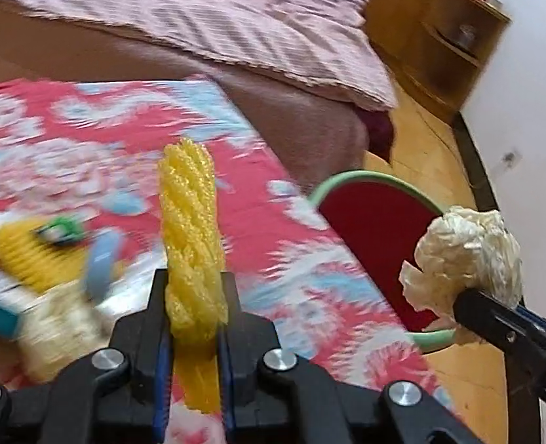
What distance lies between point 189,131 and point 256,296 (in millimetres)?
207

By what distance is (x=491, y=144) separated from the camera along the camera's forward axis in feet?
5.999

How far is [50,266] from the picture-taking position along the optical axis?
225mm

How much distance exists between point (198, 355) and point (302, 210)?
1.002 ft

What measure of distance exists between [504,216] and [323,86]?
1.190m

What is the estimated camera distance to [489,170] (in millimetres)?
1784

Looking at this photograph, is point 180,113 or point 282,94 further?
point 282,94

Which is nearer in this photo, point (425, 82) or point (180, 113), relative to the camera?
point (180, 113)

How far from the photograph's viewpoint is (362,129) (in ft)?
2.861

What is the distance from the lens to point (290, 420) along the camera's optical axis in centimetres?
6.9

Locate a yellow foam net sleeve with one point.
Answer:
(190,231)

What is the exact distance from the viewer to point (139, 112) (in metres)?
0.413

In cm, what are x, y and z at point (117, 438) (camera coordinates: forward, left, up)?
(6.3, 2.7, -4.1)

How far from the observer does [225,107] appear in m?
0.478

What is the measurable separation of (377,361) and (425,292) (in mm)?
128

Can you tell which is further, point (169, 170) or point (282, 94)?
point (282, 94)

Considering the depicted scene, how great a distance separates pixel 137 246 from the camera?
0.296 metres

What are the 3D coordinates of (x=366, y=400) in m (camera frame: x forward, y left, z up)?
(0.074, -0.020, -0.036)
